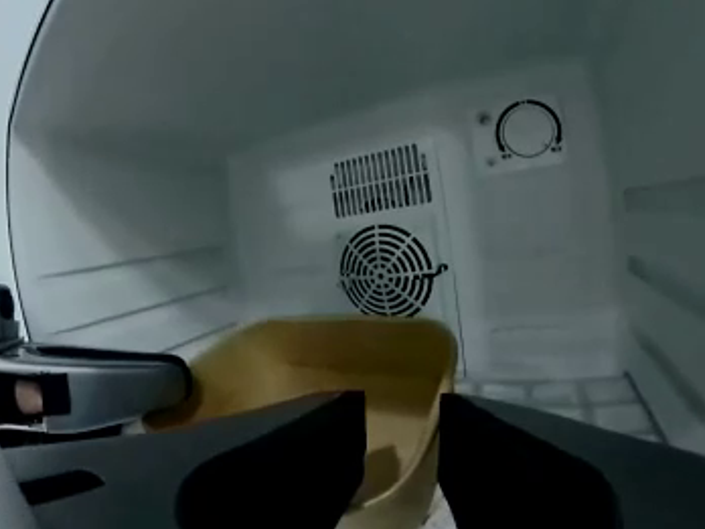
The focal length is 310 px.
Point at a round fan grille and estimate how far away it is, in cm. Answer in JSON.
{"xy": [385, 268], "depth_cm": 23.9}
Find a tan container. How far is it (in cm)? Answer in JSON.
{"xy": [272, 361], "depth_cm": 18.9}
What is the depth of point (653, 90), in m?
0.10
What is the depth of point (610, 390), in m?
0.17
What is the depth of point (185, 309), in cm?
24.9
